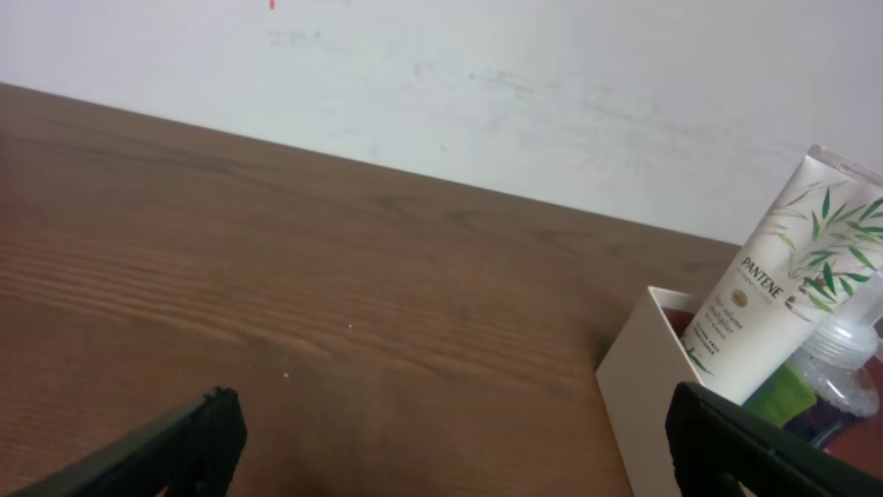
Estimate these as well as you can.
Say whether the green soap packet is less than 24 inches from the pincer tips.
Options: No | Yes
Yes
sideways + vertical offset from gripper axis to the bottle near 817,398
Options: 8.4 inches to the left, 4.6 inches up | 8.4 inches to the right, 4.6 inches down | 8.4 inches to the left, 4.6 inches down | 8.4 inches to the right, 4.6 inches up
8.4 inches to the right, 4.6 inches down
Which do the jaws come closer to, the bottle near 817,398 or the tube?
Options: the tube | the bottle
the tube
